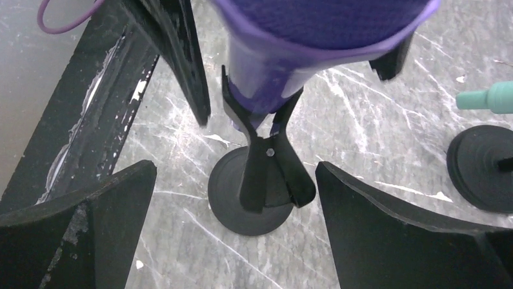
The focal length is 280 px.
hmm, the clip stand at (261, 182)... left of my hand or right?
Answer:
Right
